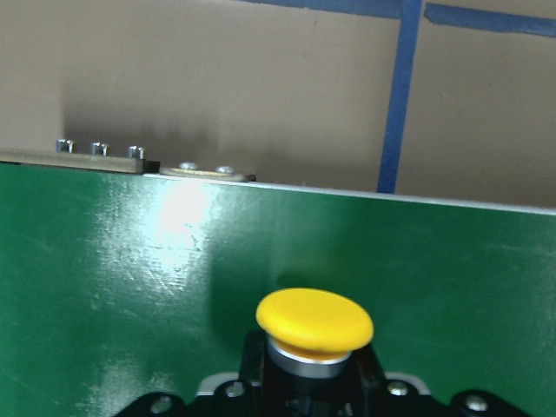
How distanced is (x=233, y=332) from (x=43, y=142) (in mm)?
153

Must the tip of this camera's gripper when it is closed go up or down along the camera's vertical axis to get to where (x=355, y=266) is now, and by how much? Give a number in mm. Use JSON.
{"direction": "up", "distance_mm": 35}

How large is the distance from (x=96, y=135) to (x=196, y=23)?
82 mm

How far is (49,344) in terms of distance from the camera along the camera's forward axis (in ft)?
0.550

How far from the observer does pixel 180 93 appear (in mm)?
220

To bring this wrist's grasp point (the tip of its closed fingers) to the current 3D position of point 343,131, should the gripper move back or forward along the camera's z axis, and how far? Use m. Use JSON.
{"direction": "forward", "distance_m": 0.061}

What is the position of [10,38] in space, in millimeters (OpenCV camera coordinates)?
(-146, -93, 216)

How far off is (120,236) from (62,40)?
0.128 m

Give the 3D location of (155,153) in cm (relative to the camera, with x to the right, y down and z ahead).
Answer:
(-6.9, -3.2, 22.4)

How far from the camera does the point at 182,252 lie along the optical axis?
0.161 meters

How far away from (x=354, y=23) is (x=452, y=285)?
14.3 cm

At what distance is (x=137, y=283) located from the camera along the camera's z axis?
164mm

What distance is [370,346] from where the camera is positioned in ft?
0.474

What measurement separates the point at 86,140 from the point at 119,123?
2.1 cm

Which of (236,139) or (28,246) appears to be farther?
(236,139)

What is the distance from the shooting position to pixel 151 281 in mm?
163

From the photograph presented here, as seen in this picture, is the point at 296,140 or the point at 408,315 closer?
the point at 408,315

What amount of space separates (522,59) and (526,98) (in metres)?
0.021

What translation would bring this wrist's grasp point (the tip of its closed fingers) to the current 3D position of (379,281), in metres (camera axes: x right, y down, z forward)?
(0.028, -0.029, 0.003)

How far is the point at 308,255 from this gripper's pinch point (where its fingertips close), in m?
0.039

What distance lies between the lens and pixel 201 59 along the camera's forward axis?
0.217 m

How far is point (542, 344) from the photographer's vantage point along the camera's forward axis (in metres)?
0.166

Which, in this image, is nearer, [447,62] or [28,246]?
[28,246]

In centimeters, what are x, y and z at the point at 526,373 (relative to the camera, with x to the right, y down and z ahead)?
(10.3, 6.8, 16.8)

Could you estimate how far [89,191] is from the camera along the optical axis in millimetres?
158
